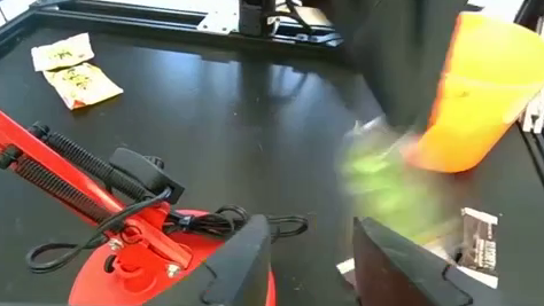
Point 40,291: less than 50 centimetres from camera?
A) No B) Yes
B)
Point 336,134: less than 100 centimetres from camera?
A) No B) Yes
B)
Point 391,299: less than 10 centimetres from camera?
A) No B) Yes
B)
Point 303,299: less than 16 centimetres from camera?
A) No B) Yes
A)
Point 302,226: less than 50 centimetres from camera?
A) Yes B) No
A)
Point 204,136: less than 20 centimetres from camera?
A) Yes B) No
B)
